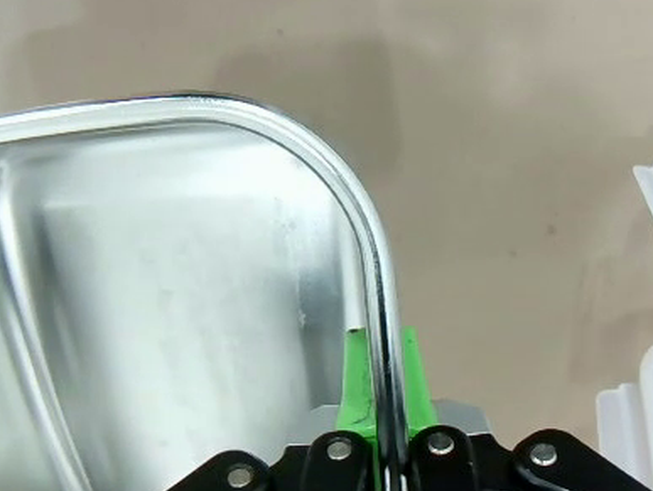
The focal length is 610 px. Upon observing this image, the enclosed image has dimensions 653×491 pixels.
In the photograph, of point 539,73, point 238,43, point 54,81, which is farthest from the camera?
point 54,81

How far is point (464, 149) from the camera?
0.34m

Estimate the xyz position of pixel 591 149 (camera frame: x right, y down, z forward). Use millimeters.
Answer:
(150, -54, 323)

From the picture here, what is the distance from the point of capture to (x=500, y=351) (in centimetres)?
36.4

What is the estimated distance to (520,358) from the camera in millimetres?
363

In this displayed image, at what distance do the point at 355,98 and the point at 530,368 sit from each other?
0.644ft

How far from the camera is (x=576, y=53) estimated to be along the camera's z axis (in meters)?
0.31

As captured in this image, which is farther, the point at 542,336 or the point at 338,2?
the point at 542,336

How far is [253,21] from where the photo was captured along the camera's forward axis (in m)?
0.34

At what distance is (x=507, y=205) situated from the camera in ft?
1.12

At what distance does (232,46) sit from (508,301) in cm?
22.3

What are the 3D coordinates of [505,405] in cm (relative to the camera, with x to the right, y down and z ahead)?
(11.3, 10.3, 37.3)

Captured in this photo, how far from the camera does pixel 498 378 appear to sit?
0.37 metres

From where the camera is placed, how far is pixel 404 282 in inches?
14.28

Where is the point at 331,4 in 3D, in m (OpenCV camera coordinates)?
(0.001, -0.136, 0.328)

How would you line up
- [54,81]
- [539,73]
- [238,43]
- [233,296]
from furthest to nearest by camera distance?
[54,81], [238,43], [539,73], [233,296]

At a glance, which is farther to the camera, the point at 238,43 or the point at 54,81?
the point at 54,81

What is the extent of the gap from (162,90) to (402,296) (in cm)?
19.2

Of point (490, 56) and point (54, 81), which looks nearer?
point (490, 56)

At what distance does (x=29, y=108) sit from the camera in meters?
0.38

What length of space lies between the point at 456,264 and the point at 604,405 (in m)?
0.12

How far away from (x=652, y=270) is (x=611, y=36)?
142mm

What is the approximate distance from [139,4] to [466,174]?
0.734ft
